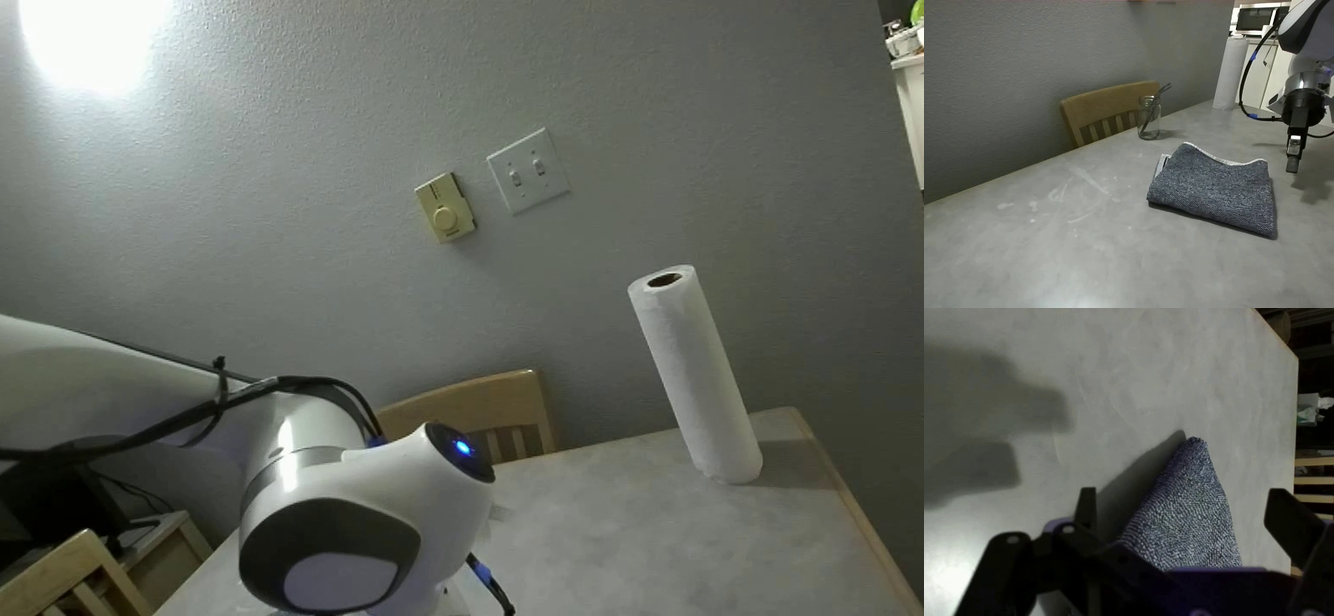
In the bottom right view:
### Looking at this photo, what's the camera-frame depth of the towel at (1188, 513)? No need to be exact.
Approx. 268 mm.

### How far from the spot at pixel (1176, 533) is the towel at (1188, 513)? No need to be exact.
Approx. 24 mm.

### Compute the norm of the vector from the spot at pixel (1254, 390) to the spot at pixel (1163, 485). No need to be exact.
Approx. 328 mm.

